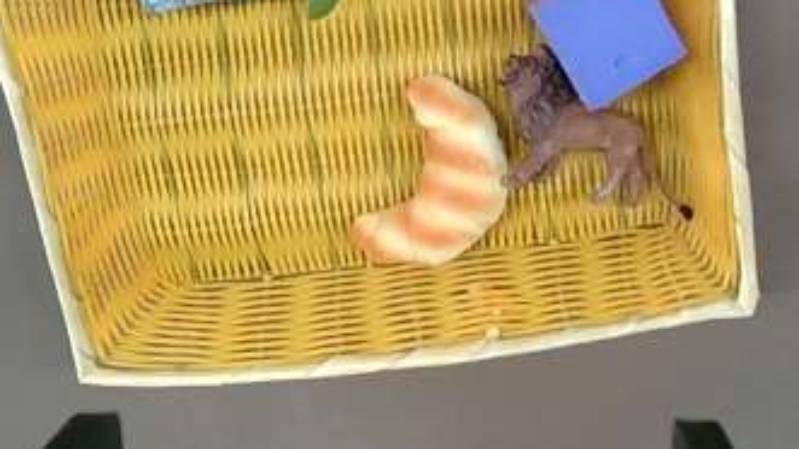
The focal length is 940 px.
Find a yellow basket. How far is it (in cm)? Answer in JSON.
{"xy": [18, 83], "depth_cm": 49.6}
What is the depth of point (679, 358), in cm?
58.3
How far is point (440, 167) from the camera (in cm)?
53.0
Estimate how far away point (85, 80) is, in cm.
53.7
